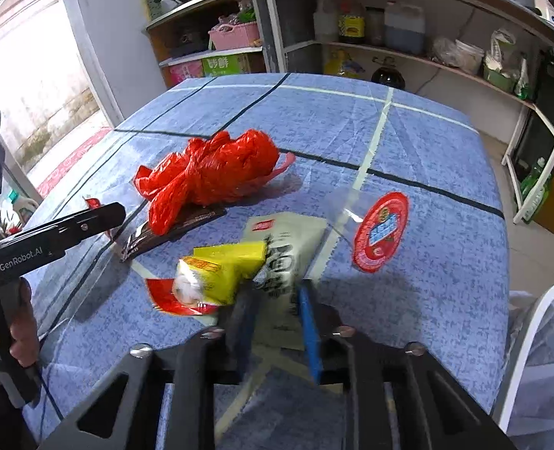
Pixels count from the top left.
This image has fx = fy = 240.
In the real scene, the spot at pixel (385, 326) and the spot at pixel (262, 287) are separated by 7.0 centimeters, point to point.
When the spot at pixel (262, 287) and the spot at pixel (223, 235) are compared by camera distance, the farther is the spot at pixel (223, 235).
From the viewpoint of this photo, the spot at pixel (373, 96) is 26.8 centimeters away.
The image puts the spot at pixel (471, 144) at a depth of 19.0 centimeters.
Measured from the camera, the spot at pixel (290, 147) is 21.4 centimeters away.
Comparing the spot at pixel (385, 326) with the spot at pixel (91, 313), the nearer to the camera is the spot at pixel (385, 326).
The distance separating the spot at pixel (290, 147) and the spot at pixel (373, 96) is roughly 16.5 centimeters.
